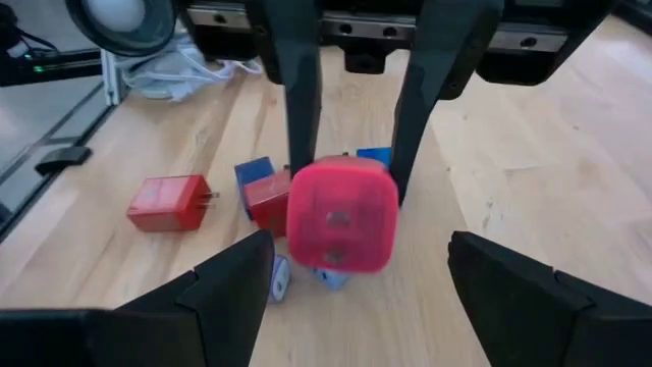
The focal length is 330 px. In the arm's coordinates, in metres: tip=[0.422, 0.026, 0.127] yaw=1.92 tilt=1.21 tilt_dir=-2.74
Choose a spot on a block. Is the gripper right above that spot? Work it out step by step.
Block: at (339, 213)
Spot straight below the gripper: (358, 239)
Offset right in the image: about -0.005 m
Offset up in the image: about 0.001 m
Image right, in the arm's axes = (cos(yaw), sin(yaw)) = (cos(1.92), sin(1.92)) = (-0.342, 0.940)
Image up, in the arm's axes = (-sin(yaw), cos(yaw)) = (-0.940, -0.342)
Move = offset right * image right + offset up * image up = -0.005 * (-0.342, 0.940) + 0.001 * (-0.940, -0.342) = (0.001, -0.005) m
New position = tip + move = (0.422, 0.026) + (0.001, -0.005) = (0.423, 0.021) m
Distance to move = sqrt(0.001^2 + (-0.005)^2) = 0.005 m
Lined up (within 0.02 m)? 0.005 < 0.02, so yes
